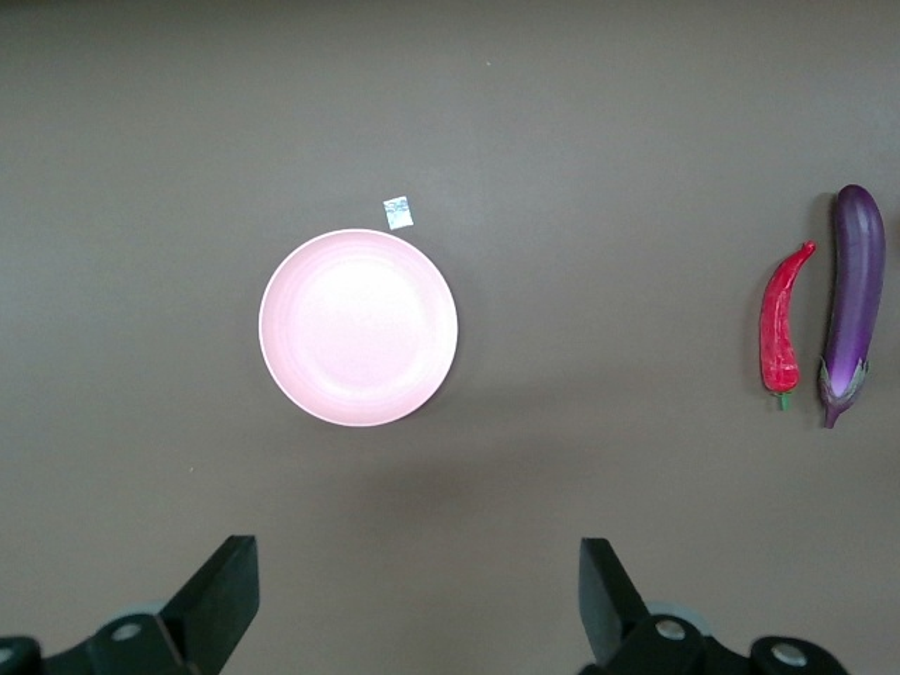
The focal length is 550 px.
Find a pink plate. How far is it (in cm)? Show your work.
Location: (357, 312)
Edges: (259, 327), (456, 327)
Apparent size = 456 - 259 = 197 px
True size: about 19.5 cm
Depth = focal length * true size / apparent size = 550 * 19.5 / 197 = 54.4 cm
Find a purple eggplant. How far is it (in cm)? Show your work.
Location: (858, 218)
Edges: (844, 411), (863, 188)
Apparent size = sqrt((863 - 844)^2 + (411 - 188)^2) = 224 px
True size: about 22.6 cm
Depth = focal length * true size / apparent size = 550 * 22.6 / 224 = 55.5 cm
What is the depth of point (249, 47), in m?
0.53
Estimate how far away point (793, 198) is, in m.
0.56
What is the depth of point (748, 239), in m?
0.56
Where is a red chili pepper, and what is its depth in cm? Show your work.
Location: (776, 350)
Edges: (774, 393), (790, 256)
Apparent size = sqrt((790 - 774)^2 + (393 - 256)^2) = 138 px
True size: about 14.3 cm
Depth = focal length * true size / apparent size = 550 * 14.3 / 138 = 57.0 cm
